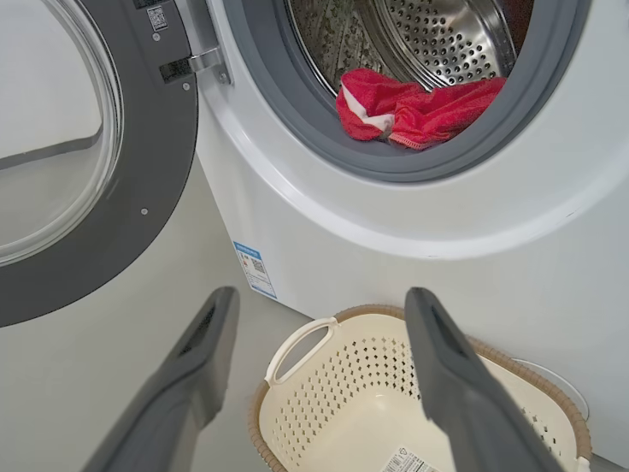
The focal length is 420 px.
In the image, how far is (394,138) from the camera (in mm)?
434

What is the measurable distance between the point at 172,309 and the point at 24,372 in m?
0.265

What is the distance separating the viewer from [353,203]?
0.474 meters

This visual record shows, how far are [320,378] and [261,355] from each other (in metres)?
0.188

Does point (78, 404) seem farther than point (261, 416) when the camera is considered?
Yes

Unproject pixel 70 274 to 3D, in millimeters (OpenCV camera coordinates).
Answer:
(-270, 43, 451)

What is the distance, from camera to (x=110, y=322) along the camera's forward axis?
77.0 centimetres

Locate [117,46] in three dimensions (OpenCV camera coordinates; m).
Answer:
(-0.190, -0.181, 0.391)

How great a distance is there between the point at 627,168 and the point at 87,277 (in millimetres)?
511

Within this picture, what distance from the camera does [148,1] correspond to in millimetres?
397

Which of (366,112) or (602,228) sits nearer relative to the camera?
(602,228)

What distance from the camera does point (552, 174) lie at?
314 mm

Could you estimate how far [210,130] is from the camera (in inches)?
21.36

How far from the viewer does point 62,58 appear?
37.1 cm

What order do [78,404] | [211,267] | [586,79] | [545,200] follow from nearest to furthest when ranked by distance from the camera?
[586,79], [545,200], [78,404], [211,267]

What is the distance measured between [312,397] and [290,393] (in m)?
0.039

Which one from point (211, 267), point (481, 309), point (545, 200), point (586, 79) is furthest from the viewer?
point (211, 267)

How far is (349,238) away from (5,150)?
0.360 meters

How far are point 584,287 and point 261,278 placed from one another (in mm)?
488

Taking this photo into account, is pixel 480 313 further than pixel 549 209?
Yes

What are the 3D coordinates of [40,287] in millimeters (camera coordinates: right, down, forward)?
(-293, 56, 435)

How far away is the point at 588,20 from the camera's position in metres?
0.247

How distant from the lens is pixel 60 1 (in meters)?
0.344
